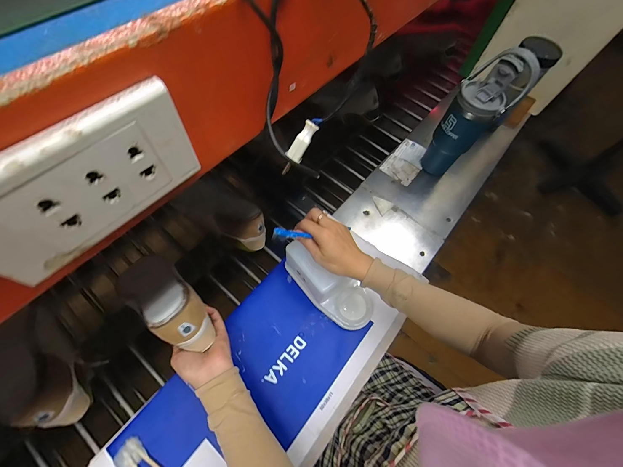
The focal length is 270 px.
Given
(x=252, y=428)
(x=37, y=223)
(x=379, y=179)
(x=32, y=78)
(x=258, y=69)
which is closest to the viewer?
(x=32, y=78)

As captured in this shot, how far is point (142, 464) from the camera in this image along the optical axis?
41.5 cm

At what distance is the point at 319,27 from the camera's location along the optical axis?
218 millimetres

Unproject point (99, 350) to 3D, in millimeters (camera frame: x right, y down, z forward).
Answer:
(-408, 224, 521)

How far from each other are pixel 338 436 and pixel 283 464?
12.6 cm

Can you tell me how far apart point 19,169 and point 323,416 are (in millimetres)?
489

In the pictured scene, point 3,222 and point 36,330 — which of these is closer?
point 3,222

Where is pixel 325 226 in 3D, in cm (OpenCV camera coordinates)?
(2.2, -1.0, 43.2)

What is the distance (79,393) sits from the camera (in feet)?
1.42

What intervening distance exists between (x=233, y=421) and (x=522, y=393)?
328mm

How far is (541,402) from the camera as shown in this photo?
0.696 feet

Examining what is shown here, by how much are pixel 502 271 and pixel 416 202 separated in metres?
1.24

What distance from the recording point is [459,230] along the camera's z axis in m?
1.56

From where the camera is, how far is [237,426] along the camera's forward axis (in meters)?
0.36

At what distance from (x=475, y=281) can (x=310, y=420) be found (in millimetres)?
1399

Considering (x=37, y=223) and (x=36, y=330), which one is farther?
(x=36, y=330)

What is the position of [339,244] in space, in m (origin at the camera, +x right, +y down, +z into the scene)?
(0.044, 0.017, 0.420)

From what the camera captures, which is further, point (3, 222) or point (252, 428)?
point (252, 428)

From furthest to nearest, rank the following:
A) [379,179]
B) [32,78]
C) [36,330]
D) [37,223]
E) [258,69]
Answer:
[379,179]
[36,330]
[258,69]
[37,223]
[32,78]

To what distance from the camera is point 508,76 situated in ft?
1.68

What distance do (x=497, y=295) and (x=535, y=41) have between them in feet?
4.11

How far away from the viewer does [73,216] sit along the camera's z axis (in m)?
0.15

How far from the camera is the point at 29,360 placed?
1.384 feet
